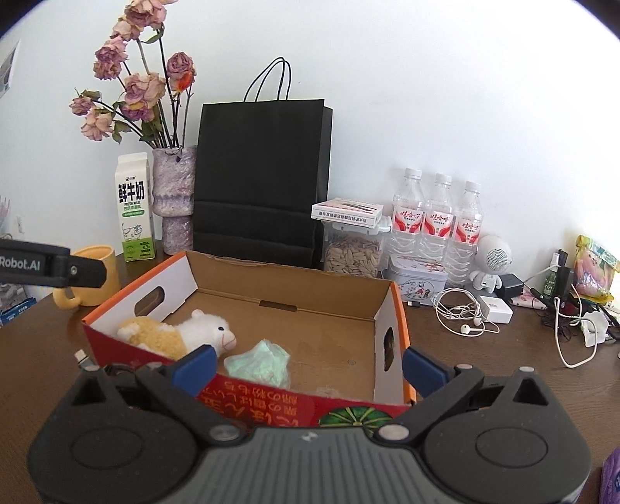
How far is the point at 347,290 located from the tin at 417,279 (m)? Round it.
0.15 m.
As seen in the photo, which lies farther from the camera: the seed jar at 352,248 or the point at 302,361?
The seed jar at 352,248.
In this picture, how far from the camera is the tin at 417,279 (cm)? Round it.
48 cm.
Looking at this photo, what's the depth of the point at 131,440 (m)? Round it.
0.05 m.
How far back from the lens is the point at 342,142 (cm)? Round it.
54 cm.
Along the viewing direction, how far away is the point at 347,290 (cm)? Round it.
41 cm.
